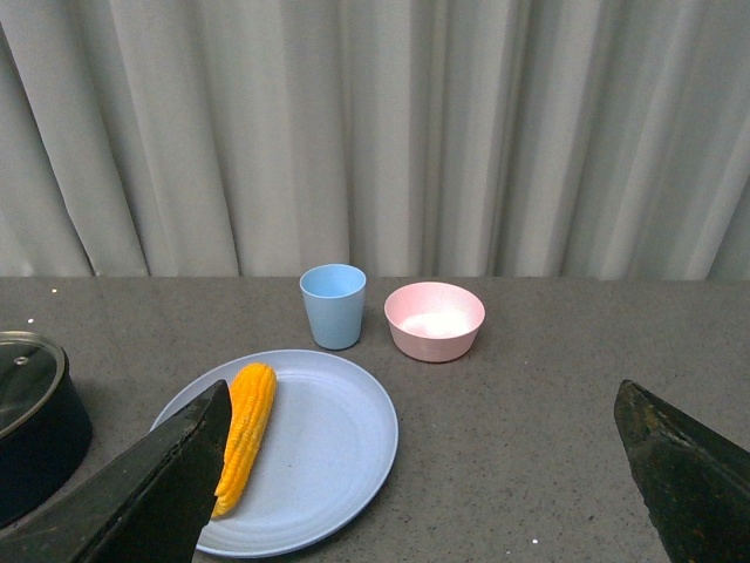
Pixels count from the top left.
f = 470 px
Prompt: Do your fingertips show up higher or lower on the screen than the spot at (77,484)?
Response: The fingertips are higher in the picture.

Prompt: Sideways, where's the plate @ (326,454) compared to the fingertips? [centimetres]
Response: The left-right offset of the plate @ (326,454) with respect to the end effector is 5 cm to the left.

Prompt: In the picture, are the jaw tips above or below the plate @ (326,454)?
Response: In the picture, the jaw tips are above the plate @ (326,454).

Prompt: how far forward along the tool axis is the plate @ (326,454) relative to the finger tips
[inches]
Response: The remaining forward travel before the fingers are even with the plate @ (326,454) is 8 in.

